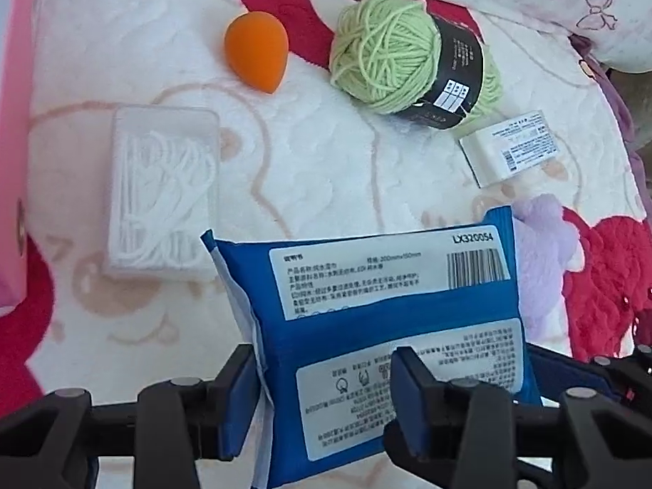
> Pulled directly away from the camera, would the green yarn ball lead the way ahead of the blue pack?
Yes.
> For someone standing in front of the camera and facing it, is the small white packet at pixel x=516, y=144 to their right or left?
Left.
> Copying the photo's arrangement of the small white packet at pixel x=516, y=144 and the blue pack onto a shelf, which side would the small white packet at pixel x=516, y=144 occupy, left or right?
Right.
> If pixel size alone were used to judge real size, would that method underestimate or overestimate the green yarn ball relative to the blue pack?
Underestimate.
